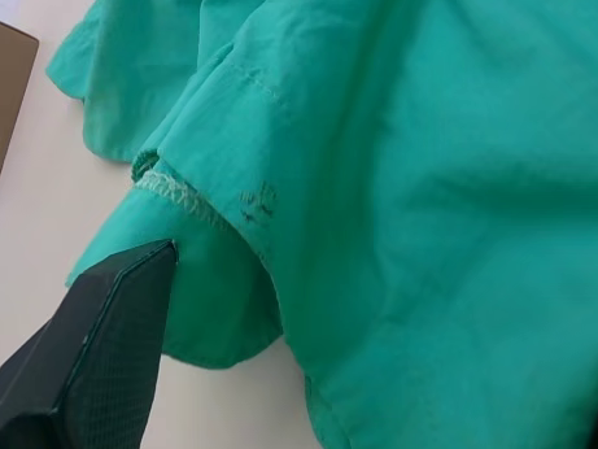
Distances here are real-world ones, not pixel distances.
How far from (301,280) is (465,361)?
0.035 metres

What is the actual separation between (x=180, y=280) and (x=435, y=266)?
4.9cm

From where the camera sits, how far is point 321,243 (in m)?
0.107

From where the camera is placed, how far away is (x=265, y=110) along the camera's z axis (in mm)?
99

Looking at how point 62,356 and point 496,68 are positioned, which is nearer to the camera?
point 62,356

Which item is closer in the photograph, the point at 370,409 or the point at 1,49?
the point at 370,409

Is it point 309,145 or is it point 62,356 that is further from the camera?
point 309,145

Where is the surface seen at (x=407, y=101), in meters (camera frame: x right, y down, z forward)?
(0.023, -0.026, 0.108)

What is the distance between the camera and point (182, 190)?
99 mm

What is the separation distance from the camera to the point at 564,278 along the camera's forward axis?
8.0 centimetres

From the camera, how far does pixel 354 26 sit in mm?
108

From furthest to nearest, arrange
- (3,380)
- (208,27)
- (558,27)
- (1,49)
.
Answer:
(1,49)
(208,27)
(558,27)
(3,380)

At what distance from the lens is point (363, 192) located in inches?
4.24

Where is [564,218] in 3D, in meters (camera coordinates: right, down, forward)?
(0.043, -0.001, 0.083)

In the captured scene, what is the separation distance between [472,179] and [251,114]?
4.4 centimetres

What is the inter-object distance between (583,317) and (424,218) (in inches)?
1.30

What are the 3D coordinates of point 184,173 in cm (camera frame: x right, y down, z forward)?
(-2.2, -1.0, 9.8)

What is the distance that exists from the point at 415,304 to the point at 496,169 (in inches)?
1.15

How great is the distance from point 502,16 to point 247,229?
6.5cm

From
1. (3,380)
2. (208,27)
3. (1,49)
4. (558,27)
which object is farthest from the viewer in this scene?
(1,49)

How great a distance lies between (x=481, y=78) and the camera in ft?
0.324

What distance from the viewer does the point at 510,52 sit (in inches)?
3.75

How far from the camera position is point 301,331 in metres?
0.108
